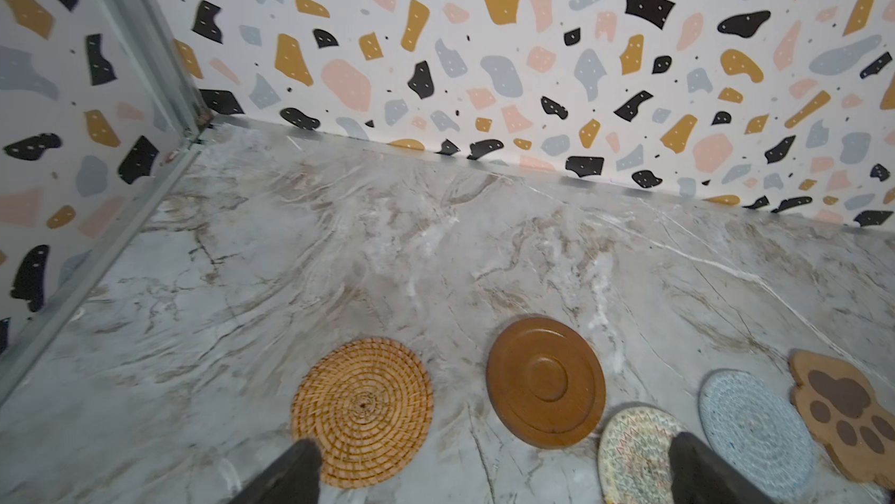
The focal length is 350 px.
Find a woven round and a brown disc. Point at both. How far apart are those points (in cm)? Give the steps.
Woven round: at (363, 401), depth: about 28.7 cm
Brown disc: at (546, 375), depth: about 32.5 cm
Offset in the image plane: about 15.4 cm
Depth offset = 32.5 - 28.7 = 3.8 cm
Distance = sqrt(offset in the image plane^2 + depth offset^2) = sqrt(15.4^2 + 3.8^2) = 15.9 cm
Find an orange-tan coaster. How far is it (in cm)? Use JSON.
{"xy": [862, 434], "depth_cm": 35.2}
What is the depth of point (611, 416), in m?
0.32
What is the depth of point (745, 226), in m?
0.52
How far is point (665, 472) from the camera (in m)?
0.30
